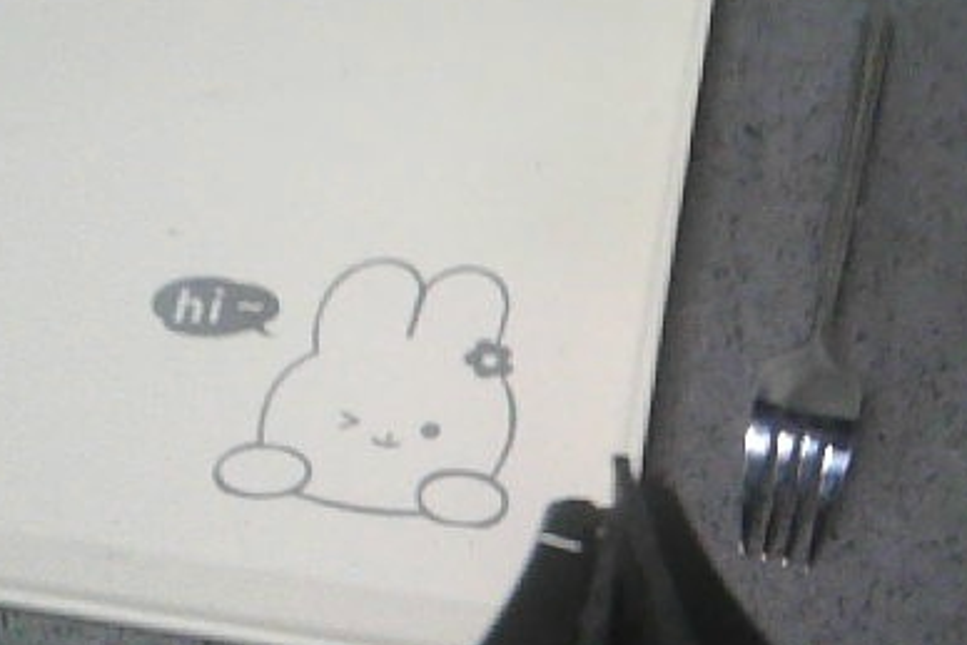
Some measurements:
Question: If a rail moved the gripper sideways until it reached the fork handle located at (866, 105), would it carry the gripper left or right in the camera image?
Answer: right

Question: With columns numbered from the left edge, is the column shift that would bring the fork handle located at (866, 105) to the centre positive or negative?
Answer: negative

